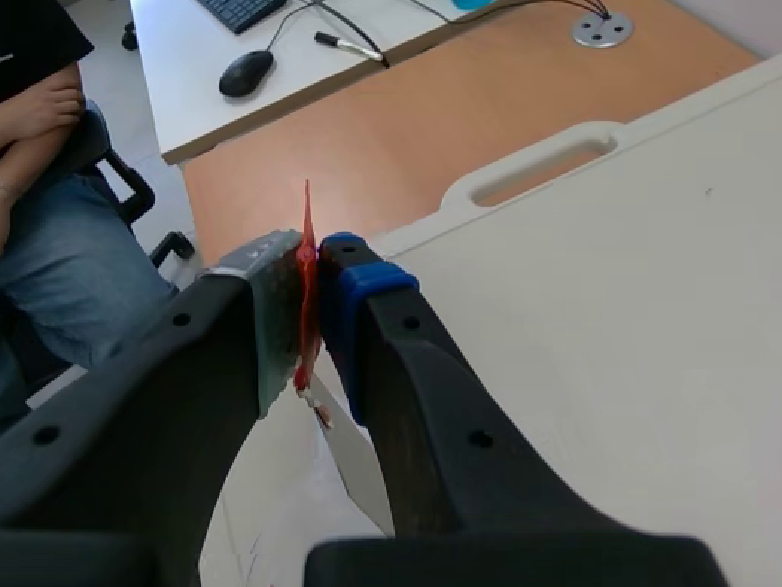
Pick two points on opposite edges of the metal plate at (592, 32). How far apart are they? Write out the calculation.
Physical span ≈ 7.5 cm
Edges: (572, 30), (632, 30)
Span in the image = 632 - 572 = 60 px
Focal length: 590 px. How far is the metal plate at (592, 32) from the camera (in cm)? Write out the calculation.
Depth = focal length · physical span / span in the image = 590 · 7.5 / 60 = 73.8 cm
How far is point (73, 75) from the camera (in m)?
1.038
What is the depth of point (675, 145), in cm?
36.7
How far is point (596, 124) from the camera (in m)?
0.405
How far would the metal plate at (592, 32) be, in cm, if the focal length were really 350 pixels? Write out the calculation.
Depth = focal length · physical span / span in the image = 350 · 7.5 / 60 = 43.8 cm
